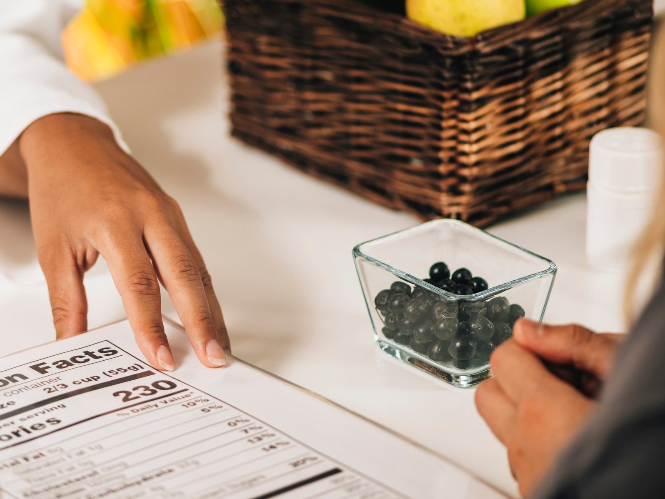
Input: How do the wicker basket and the square glass dish compare, which is closer to the camera?
Output: The nearer one is the square glass dish.
Input: Distance of the white plastic jar from the lens? In centimetres, please.
Output: About 94.1 centimetres.
Input: Which object lies further away from the lens, the surface at (62, 395) or the surface at (57, 106)?
Output: The surface at (57, 106).
